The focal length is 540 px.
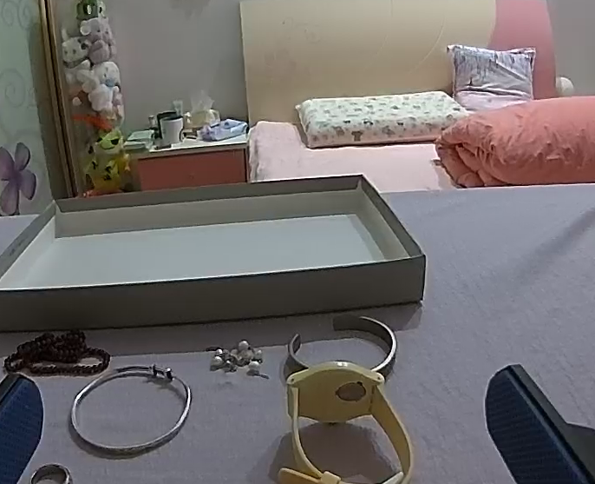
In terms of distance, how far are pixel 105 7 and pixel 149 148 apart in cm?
72.4

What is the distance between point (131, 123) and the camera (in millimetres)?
2336

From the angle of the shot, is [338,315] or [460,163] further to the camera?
[460,163]

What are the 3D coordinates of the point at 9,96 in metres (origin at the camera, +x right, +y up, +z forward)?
(-1.086, 0.549, 1.768)

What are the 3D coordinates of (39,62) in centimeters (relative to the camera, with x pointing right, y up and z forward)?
(-111.9, 77.6, 204.7)

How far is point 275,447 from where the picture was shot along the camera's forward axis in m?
0.250

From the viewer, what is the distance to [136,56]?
2224 millimetres

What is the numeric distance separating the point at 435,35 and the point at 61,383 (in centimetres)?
230.3

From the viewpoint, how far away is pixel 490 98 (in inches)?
84.62

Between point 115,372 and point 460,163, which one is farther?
point 460,163

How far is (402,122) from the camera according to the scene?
1928mm

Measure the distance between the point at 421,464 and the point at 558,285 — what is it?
0.698 ft

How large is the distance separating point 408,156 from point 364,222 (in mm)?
1348

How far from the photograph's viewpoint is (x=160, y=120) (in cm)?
217.2

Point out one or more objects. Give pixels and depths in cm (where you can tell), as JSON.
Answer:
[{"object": "thin silver bangle", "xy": [130, 408]}, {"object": "ring", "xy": [51, 481]}, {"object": "dark red bead strand", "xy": [57, 354]}, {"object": "silver cuff", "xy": [341, 344], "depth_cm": 33.0}]

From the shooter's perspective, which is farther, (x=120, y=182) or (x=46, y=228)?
(x=120, y=182)

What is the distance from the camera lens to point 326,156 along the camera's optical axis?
1.843 meters

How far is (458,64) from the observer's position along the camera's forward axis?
86.54 inches
